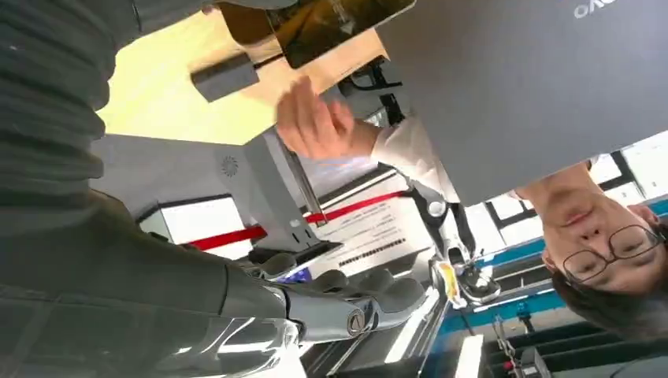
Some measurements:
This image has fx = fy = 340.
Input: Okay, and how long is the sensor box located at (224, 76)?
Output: Estimated 0.068 metres.
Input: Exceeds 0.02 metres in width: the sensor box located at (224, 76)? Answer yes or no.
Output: Yes
